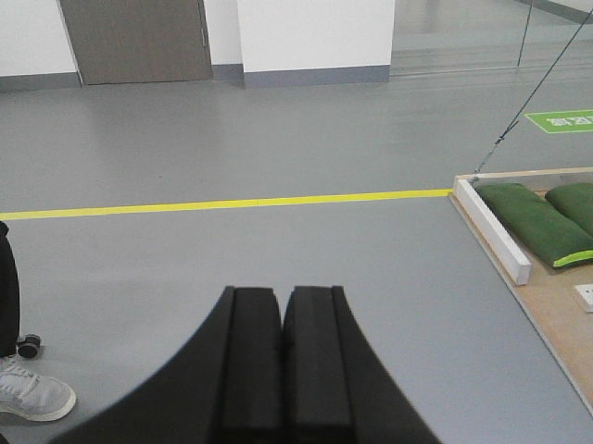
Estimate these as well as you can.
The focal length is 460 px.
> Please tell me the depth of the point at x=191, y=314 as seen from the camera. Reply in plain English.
Looking through the camera, the point at x=191, y=314 is about 1.34m away.
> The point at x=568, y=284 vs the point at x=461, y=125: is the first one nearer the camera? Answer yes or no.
Yes
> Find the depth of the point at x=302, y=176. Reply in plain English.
The range from the camera to the point at x=302, y=176 is 2.01m.
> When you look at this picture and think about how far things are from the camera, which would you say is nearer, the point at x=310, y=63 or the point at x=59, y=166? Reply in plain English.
Of the point at x=59, y=166 and the point at x=310, y=63, the one nearer the lens is the point at x=59, y=166.
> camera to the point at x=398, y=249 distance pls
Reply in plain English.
The point at x=398, y=249 has a depth from the camera of 1.53m.
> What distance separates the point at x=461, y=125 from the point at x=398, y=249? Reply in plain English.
Going straight from the point at x=461, y=125 to the point at x=398, y=249 covers 1.14m.
